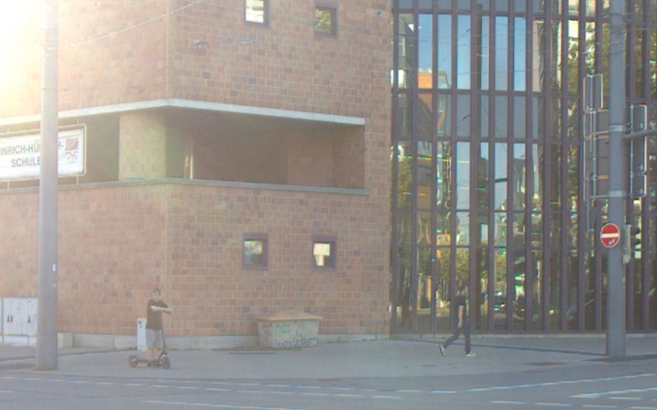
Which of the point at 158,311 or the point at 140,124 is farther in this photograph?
the point at 140,124

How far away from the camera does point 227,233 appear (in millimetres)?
35889

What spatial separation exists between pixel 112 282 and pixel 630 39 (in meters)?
18.5

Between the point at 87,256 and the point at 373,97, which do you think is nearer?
the point at 87,256

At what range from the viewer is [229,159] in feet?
142

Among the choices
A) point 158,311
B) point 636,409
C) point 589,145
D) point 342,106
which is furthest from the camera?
point 342,106

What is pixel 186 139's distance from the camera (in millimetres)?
42281

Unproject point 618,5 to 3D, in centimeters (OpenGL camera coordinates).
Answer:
(763, 499, -3412)

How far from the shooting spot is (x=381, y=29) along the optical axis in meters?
39.4

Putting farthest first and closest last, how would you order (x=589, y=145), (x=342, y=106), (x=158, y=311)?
(x=342, y=106), (x=589, y=145), (x=158, y=311)

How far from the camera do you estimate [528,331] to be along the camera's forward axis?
40269mm

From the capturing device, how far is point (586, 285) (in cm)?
4086

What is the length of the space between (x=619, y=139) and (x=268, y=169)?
12.1 m

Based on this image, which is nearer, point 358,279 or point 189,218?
point 189,218

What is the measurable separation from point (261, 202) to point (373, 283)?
15.2 feet

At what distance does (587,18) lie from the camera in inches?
1633

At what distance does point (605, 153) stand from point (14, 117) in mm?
17620

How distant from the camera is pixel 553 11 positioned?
41.1 metres

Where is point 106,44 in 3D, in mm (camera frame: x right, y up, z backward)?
(-6311, 4350, -36480)

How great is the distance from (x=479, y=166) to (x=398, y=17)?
8223 mm

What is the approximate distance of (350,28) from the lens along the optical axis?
38798 mm

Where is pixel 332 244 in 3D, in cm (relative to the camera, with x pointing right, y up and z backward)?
(12, -111, -3803)

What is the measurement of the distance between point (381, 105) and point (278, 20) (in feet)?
14.1
